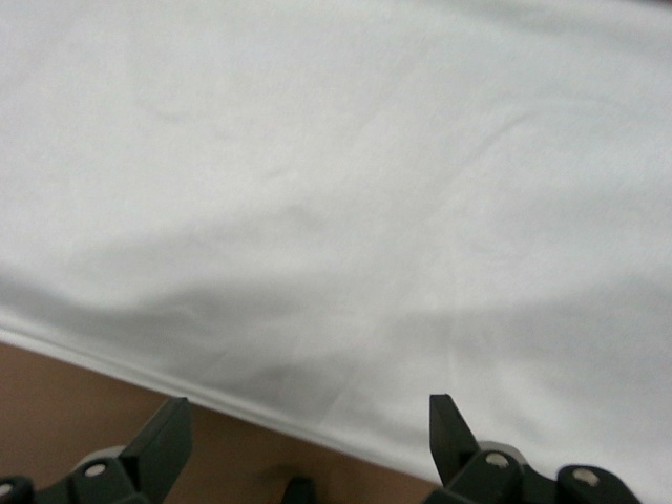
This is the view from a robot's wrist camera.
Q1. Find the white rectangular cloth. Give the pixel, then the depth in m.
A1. (x=345, y=200), 0.29m

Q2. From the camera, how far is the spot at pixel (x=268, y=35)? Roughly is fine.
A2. 0.29m

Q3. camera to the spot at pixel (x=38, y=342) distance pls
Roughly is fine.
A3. 0.31m

